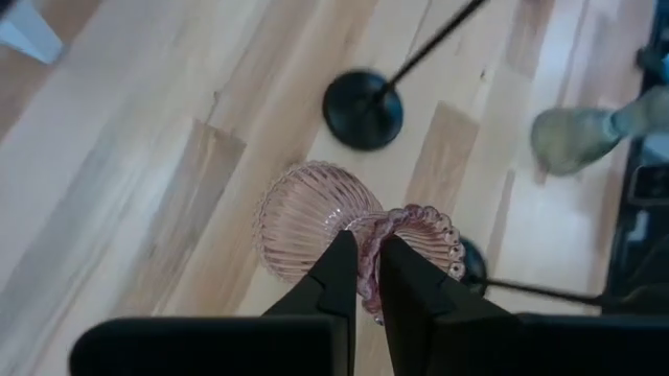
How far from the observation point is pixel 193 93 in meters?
0.247

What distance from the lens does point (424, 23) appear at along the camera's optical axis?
319 millimetres

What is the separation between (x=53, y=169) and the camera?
0.215 meters

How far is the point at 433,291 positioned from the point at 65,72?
274 mm

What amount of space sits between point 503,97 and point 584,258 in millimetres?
184

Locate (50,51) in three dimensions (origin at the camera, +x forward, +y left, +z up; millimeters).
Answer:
(223, 190, 93)

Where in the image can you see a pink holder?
(313,217)

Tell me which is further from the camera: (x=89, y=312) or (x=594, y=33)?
(x=594, y=33)

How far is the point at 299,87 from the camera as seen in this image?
0.273m

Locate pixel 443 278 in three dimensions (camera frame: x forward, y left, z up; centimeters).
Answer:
(7.3, -2.3, -1.9)

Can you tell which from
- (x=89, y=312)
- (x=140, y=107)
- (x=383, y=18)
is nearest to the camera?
(x=89, y=312)

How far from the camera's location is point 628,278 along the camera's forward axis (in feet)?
1.131

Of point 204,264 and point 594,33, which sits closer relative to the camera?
point 204,264

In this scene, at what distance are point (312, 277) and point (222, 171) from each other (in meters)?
0.193

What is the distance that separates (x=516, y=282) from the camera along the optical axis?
0.312 metres

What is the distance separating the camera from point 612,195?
0.363 m

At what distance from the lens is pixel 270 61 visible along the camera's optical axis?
10.56 inches

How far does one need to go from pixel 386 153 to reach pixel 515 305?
0.186 meters
